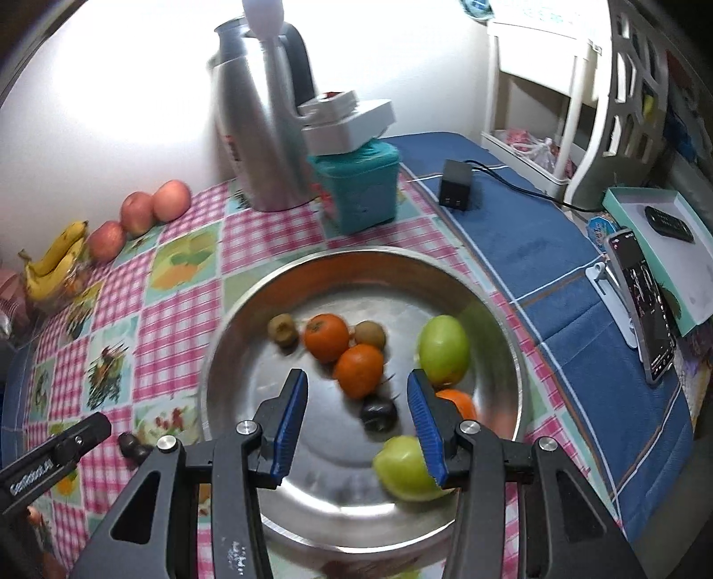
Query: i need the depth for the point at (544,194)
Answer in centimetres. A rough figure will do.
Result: Measured from the camera, the point at (544,194) is 30 centimetres away.
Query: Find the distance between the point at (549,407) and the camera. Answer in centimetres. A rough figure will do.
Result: From the lens, the point at (549,407) is about 16 centimetres away.
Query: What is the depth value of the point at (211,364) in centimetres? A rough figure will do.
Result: In this image, the depth of the point at (211,364) is roughly 18 centimetres.
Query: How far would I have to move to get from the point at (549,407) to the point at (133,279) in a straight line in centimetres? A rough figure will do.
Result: Straight-line distance, the point at (549,407) to the point at (133,279): 49 centimetres.
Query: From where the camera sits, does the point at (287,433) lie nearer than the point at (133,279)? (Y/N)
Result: Y
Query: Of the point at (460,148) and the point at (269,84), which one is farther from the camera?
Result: When the point at (269,84) and the point at (460,148) are compared by camera distance, the farther is the point at (460,148).
